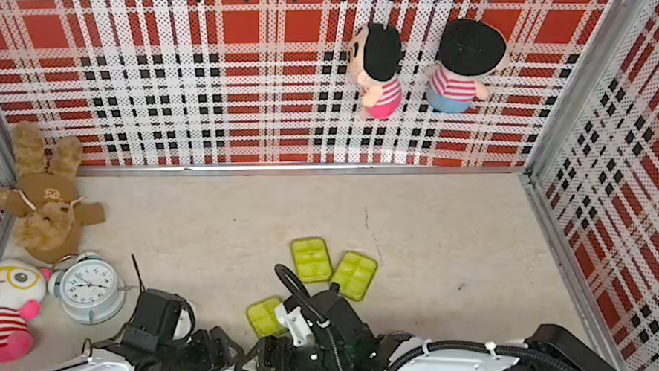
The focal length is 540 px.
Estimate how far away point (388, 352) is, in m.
0.678
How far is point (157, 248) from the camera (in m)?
1.104
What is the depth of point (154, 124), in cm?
119.9
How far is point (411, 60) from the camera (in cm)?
108.1
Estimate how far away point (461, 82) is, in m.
0.994
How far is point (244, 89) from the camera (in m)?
1.136
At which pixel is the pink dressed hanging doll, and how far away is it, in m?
(375, 59), 0.963 m
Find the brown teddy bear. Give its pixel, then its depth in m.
(47, 203), 1.051 m
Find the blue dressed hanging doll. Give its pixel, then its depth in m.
(469, 50), 0.939 m
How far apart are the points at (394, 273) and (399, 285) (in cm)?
3.1
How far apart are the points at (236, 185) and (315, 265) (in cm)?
28.2
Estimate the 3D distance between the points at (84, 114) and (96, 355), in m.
0.677
